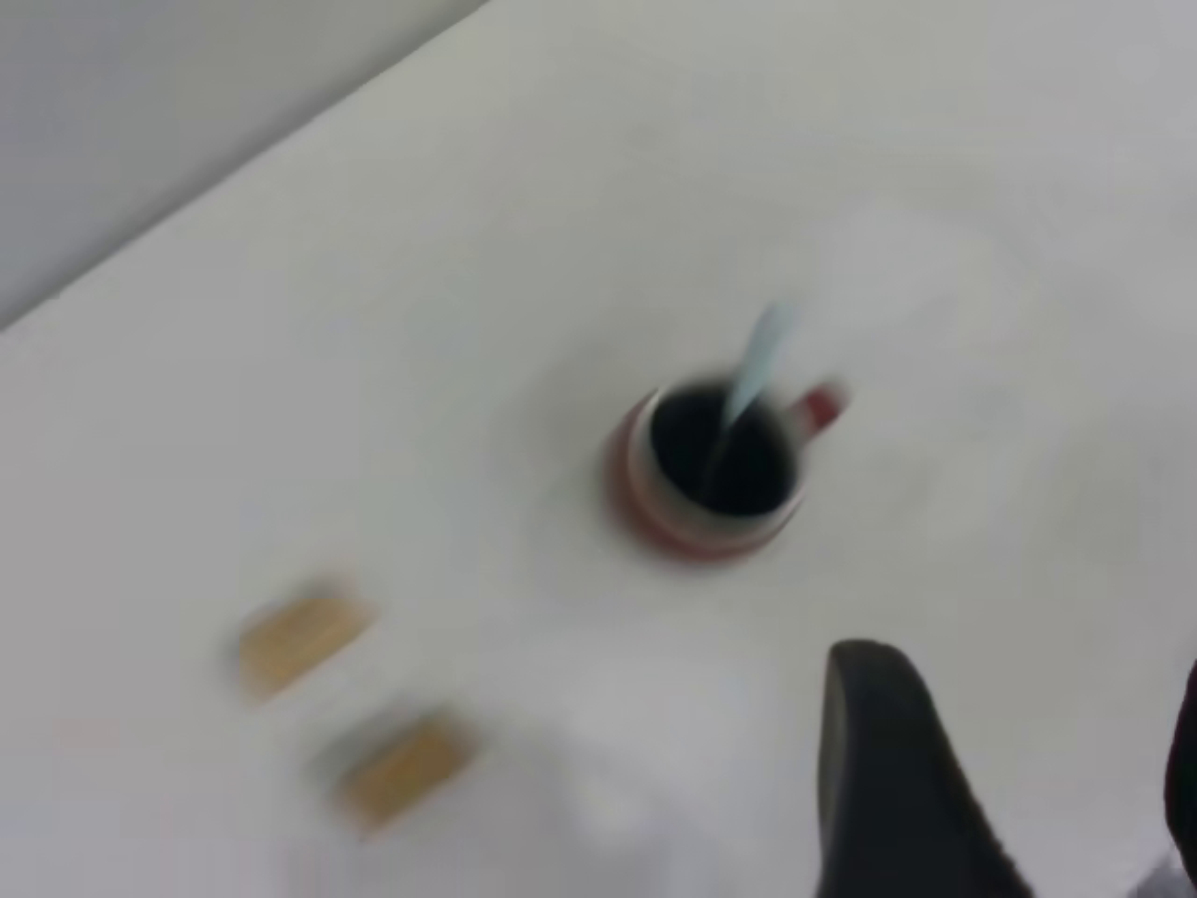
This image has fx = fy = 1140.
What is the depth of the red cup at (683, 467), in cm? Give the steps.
Physical span ≈ 9.1 cm
Endpoints: (608, 465), (802, 472)
Apparent span = √((802 − 608)² + (472 − 465)²) = 194 px
Depth = focal length × physical span ÷ apparent span = 1140 × 9.1 ÷ 194 = 53.5 cm
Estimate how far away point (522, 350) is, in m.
0.61
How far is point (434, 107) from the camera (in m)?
0.65
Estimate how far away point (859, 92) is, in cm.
66.7
